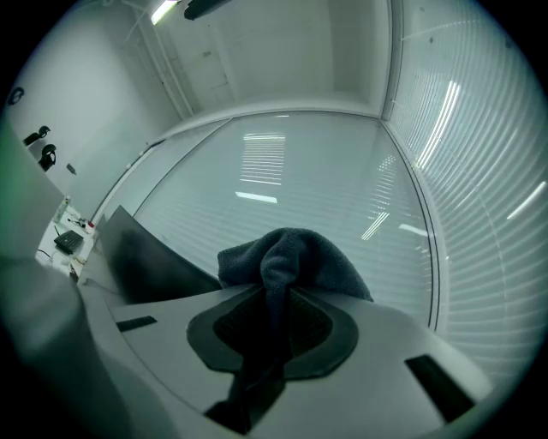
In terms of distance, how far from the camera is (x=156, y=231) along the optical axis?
0.436m

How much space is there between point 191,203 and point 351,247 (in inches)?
22.65

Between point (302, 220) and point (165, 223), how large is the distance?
1.783 feet

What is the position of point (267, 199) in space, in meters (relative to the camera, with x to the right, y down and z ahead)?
(-0.024, -0.058, 0.409)

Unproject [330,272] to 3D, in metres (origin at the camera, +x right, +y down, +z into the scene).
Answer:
(0.040, 0.040, 0.086)

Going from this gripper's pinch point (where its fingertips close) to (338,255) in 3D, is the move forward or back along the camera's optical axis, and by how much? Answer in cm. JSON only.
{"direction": "back", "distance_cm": 1.9}

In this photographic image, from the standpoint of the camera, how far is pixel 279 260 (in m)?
0.093

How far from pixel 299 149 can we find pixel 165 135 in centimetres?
271.6

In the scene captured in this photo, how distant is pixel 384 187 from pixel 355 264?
0.959ft

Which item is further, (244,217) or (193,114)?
(193,114)

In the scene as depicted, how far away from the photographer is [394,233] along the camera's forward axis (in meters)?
0.271

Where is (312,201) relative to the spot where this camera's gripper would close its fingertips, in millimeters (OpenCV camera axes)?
(117, -102, 268)

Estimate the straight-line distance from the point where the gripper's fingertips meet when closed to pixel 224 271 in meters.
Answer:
0.039

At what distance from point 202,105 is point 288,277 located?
3.665 metres

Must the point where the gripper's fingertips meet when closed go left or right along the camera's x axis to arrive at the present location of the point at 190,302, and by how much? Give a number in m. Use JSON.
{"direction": "left", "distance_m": 0.041}

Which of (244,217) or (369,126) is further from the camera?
(369,126)

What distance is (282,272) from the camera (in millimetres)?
91

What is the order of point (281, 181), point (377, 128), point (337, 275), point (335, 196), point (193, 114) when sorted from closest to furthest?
point (337, 275), point (335, 196), point (281, 181), point (377, 128), point (193, 114)

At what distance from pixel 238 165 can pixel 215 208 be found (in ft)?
0.805

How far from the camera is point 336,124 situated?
25.52 inches

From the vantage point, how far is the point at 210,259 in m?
0.331

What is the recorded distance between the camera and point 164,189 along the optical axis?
1.976ft

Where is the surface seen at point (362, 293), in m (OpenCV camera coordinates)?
(0.062, 0.054, 0.074)

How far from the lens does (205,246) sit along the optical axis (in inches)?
13.99

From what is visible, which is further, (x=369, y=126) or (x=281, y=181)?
(x=369, y=126)

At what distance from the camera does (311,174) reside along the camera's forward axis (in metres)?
0.435

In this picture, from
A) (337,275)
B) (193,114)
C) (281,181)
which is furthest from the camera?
(193,114)
